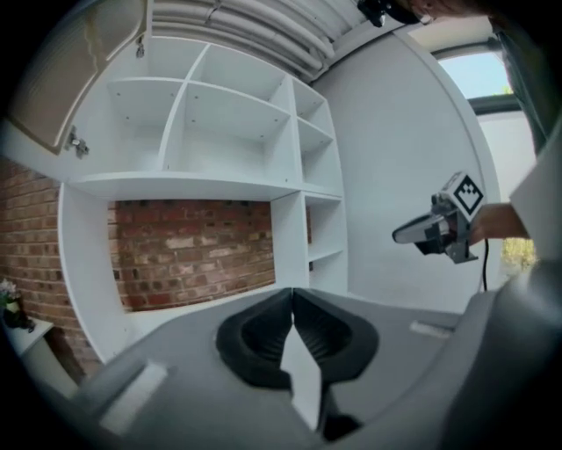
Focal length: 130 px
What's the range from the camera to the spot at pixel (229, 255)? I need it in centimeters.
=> about 60.3 cm
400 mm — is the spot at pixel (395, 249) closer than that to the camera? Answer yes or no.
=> no
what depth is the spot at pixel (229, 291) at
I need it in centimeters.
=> about 58.7 cm
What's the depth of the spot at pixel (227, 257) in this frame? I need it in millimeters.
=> about 597 mm
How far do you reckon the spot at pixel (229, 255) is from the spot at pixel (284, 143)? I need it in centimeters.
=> about 56.1 cm
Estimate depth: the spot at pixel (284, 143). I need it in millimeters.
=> about 492 mm
